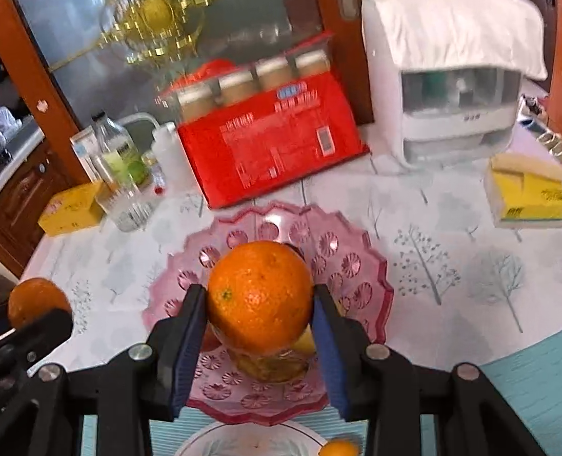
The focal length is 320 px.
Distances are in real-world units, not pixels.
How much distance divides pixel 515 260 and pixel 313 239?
0.287m

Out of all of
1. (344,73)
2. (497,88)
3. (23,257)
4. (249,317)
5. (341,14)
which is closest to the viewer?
(249,317)

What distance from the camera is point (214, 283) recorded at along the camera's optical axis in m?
0.113

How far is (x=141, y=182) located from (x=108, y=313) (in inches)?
12.08

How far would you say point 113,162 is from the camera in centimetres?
56.1

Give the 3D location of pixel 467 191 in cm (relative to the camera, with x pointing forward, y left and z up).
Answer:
(43.6, -30.1, 5.4)

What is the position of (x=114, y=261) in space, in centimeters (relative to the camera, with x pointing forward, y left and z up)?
(50.5, 29.8, -6.5)

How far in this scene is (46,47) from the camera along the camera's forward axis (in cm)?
46.0

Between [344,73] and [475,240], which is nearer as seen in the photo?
[475,240]

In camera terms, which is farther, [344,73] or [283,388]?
[344,73]

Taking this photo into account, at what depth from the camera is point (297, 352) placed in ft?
0.967

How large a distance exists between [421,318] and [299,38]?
1.756 feet

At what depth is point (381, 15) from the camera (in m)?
0.308

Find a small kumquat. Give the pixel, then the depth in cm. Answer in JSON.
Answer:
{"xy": [340, 452], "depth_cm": 23.3}

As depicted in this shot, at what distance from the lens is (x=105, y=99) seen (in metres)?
0.585

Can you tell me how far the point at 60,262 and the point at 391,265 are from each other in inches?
24.53

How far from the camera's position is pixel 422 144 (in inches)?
17.82

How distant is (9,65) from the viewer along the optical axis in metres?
0.450
